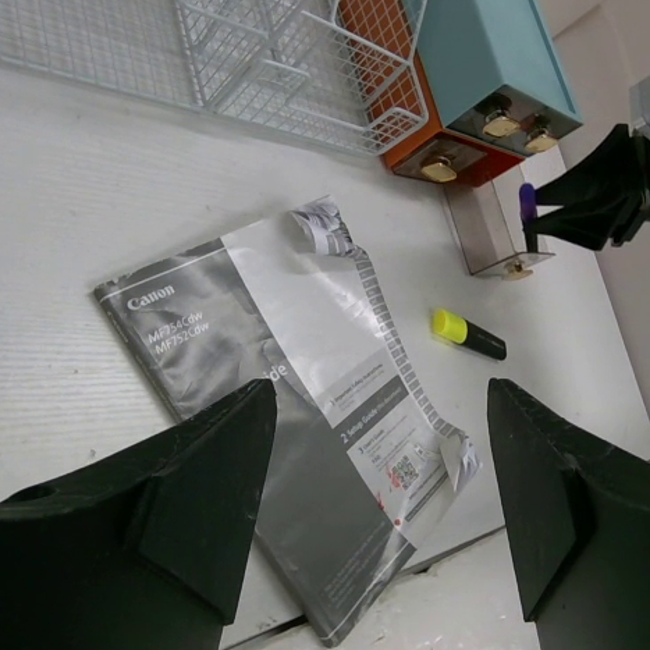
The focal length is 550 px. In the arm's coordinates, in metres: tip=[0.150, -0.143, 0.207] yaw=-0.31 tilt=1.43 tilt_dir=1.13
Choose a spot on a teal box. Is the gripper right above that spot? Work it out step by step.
Teal box: pixel (498, 85)
Going straight down, the gripper lands at: (117, 498)
Gap right in the picture ≈ 0.180 m
Gap up in the picture ≈ 0.341 m
Picture right, in the arm's axes = (cos(yaw), sin(yaw)) = (cos(-0.31), sin(-0.31)) = (0.952, -0.305)
Picture up, in the arm's axes = (-sin(yaw), cos(yaw)) = (0.305, 0.952)
Move = gap right * picture right + gap up * picture up = 0.180 * (0.952, -0.305) + 0.341 * (0.305, 0.952) = (0.275, 0.270) m
New position = tip + move = (0.150, -0.143) + (0.275, 0.270) = (0.425, 0.127) m
Length of the move = sqrt(0.275^2 + 0.270^2) = 0.385 m
Lined up (within 0.02 m)? 0.385 >= 0.02, so no
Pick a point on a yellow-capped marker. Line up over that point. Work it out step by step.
Yellow-capped marker: pixel (448, 326)
Going straight down, the gripper lands at: (117, 498)
Gap right in the picture ≈ 0.251 m
Gap up in the picture ≈ 0.189 m
Picture right, in the arm's axes = (cos(yaw), sin(yaw)) = (cos(-0.31), sin(-0.31)) = (0.952, -0.305)
Picture up, in the arm's axes = (-sin(yaw), cos(yaw)) = (0.305, 0.952)
Move = gap right * picture right + gap up * picture up = 0.251 * (0.952, -0.305) + 0.189 * (0.305, 0.952) = (0.297, 0.103) m
New position = tip + move = (0.150, -0.143) + (0.297, 0.103) = (0.447, -0.040) m
Length of the move = sqrt(0.297^2 + 0.103^2) = 0.314 m
Lined up before moving (within 0.02 m)? 0.314 >= 0.02, so no
